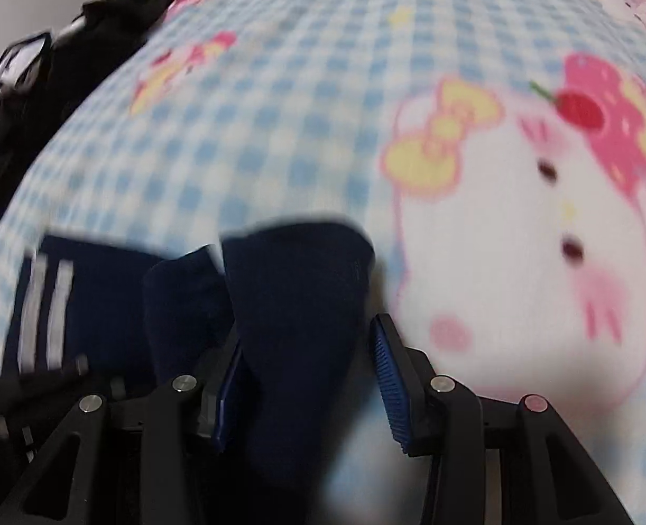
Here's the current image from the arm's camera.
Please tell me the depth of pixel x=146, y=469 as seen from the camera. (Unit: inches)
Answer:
Roughly 1.9 inches from the viewpoint.
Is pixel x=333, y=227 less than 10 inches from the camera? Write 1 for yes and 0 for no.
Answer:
1
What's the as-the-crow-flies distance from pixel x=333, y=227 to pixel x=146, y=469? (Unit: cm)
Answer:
Roughly 10.1 centimetres in a straight line.
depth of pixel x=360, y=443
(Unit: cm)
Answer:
The camera is 9.4 centimetres from pixel x=360, y=443.
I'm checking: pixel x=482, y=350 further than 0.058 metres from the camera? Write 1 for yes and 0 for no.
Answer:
1
